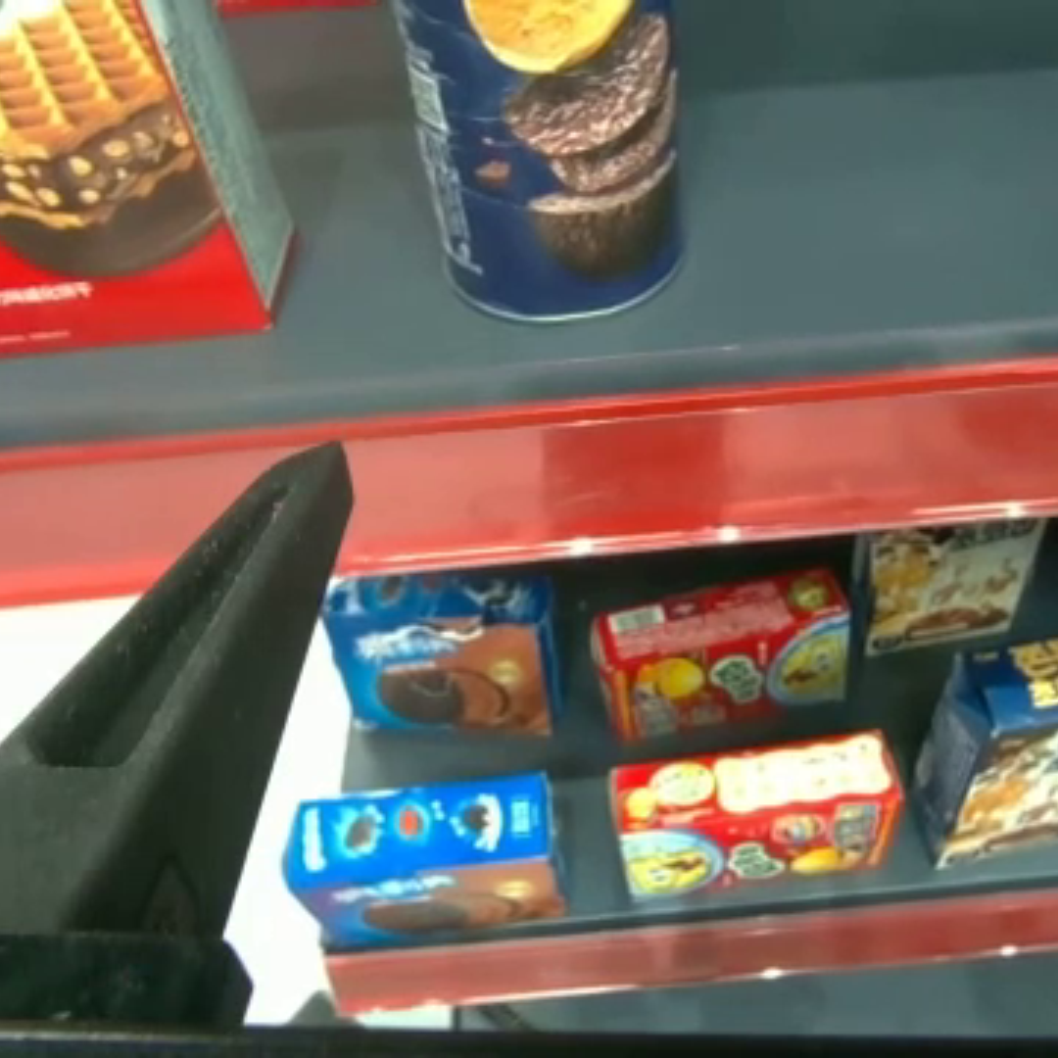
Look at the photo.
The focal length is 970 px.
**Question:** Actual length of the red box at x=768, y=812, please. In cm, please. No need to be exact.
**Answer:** ~13 centimeters

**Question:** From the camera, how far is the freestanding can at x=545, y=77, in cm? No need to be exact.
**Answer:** ~18 centimeters

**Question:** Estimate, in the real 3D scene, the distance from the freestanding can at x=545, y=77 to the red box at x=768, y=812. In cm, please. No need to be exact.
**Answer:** ~34 centimeters

